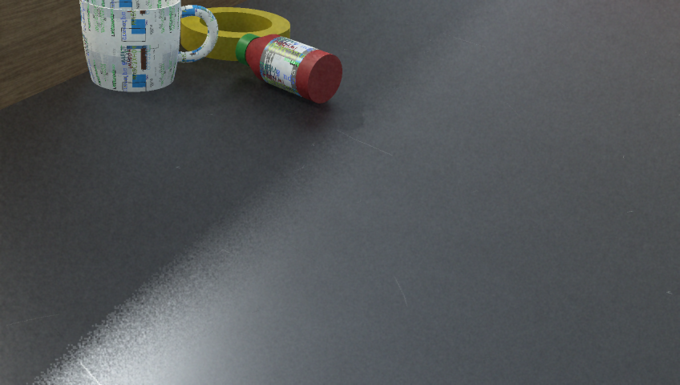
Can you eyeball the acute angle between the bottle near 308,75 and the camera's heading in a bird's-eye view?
~50 deg
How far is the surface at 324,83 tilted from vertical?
~0 deg
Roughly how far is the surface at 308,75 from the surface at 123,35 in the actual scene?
~0.161 metres
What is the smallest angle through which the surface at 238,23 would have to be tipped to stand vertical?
~0 deg
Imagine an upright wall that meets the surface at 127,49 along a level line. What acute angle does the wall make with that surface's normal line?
~86 deg
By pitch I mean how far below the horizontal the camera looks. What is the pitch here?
~27 deg
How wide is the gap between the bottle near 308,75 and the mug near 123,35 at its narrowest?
~0.020 metres
